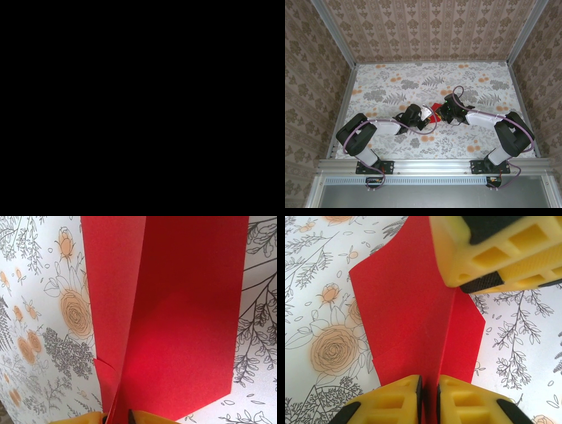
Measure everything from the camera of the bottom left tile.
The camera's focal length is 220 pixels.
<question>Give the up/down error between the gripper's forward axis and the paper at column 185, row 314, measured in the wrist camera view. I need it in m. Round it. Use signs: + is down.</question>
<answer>-0.04</answer>
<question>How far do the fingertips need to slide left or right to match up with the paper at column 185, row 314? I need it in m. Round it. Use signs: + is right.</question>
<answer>0.03</answer>
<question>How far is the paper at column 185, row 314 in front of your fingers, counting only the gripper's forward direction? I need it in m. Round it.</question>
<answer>0.03</answer>
